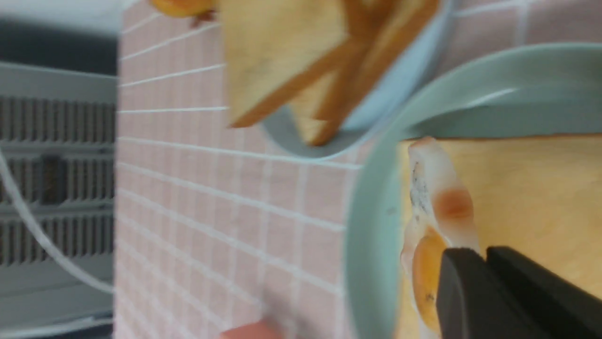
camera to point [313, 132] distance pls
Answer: Approximately 0.266 m
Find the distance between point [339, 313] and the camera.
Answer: Approximately 0.273 m
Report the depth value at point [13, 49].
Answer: Approximately 0.890 m
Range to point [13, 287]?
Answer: Approximately 0.835 m
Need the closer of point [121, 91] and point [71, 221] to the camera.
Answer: Point [121, 91]
